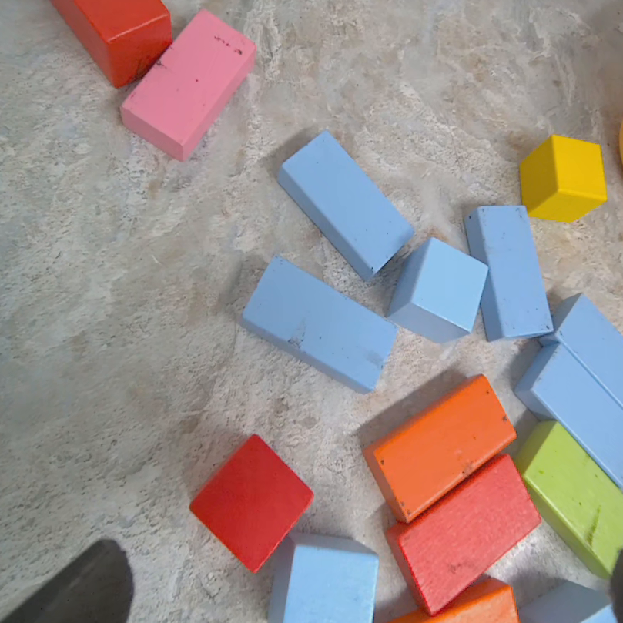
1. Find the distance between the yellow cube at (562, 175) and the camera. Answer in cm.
Approximately 24.3 centimetres.
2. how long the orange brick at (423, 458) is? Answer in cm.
About 5.9 centimetres, I think.
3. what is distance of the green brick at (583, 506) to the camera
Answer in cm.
21.6 centimetres from the camera.
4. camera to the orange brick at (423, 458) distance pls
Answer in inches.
Depth: 7.9 inches.
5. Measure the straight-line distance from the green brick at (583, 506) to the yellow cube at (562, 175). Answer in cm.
approx 13.5 centimetres
